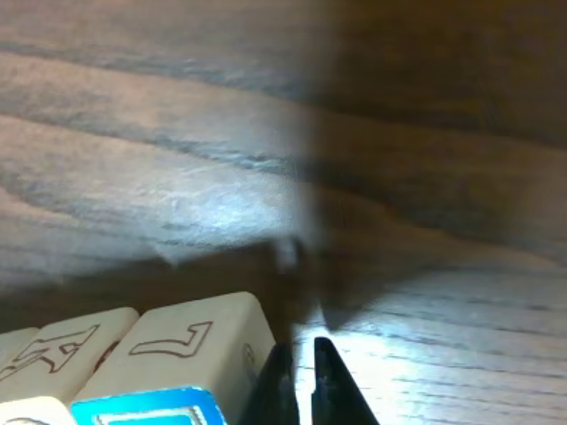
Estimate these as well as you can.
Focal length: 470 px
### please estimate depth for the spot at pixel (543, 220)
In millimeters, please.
86 mm or so.

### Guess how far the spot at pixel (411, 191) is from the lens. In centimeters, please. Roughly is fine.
About 9 cm from the camera.

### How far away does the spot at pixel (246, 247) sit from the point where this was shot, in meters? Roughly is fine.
Roughly 0.10 m.

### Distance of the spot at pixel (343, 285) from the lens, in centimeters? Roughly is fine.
10 cm or so.

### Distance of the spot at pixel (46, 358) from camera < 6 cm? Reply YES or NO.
NO

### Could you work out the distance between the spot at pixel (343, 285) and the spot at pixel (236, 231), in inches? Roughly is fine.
That's roughly 1 in.

